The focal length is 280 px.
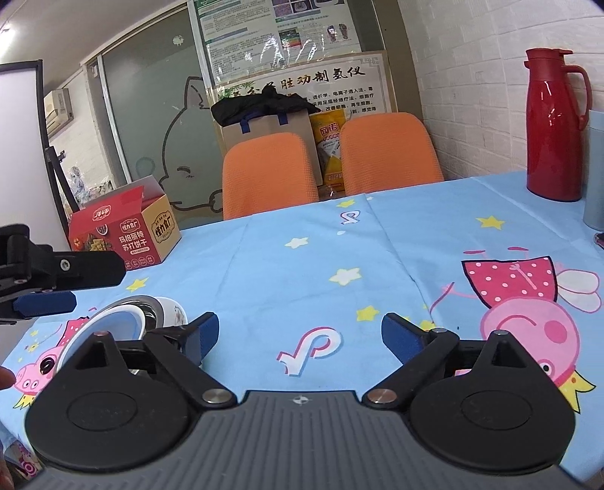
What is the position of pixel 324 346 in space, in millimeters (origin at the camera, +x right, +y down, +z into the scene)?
(19, 88, 237)

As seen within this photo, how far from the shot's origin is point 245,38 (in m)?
1.12

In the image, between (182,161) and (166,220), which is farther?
(182,161)

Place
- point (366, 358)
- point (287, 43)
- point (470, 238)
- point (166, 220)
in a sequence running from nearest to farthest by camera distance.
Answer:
point (366, 358), point (470, 238), point (166, 220), point (287, 43)

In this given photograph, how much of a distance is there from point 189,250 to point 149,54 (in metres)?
1.47

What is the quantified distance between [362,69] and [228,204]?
0.93 metres

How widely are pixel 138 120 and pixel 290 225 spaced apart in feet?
4.87

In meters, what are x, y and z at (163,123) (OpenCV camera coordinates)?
(-0.806, -0.713, 1.374)

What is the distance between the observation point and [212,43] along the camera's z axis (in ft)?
3.71

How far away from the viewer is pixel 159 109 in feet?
4.38

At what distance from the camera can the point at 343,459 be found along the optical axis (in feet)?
0.12

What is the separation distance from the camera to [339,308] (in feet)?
0.92

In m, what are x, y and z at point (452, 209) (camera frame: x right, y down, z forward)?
(0.246, -0.060, 0.417)

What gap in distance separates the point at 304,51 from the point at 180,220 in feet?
3.99

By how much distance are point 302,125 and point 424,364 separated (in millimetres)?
1239

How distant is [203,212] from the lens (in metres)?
1.62

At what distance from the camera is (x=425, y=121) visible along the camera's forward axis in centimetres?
123.3

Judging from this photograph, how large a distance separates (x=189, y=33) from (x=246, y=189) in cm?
104.6

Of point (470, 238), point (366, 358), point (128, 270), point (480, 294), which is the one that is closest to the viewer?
point (366, 358)

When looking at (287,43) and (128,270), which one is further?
(287,43)

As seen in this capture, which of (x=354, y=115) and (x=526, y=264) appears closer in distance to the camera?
(x=526, y=264)

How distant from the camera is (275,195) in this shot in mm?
974

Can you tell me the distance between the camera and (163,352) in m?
0.07
